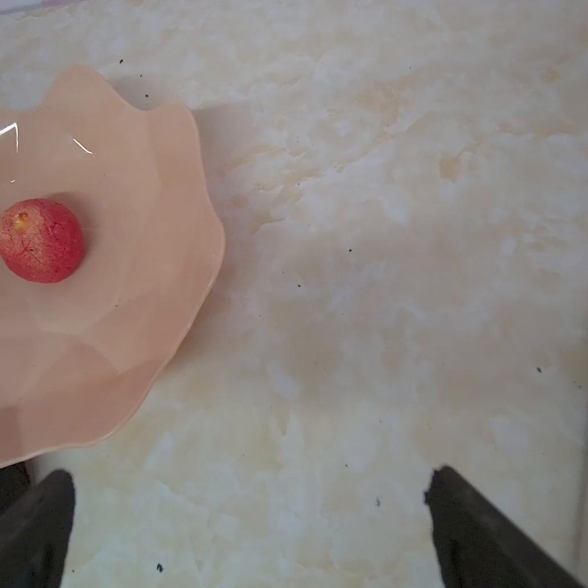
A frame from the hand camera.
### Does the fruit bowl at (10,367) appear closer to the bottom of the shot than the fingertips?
no

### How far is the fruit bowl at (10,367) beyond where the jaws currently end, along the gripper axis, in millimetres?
about 139 mm

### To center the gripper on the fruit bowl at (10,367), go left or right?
left

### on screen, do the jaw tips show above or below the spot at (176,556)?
above

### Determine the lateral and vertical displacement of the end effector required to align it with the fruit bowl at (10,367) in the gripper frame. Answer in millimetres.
left 154 mm and down 80 mm

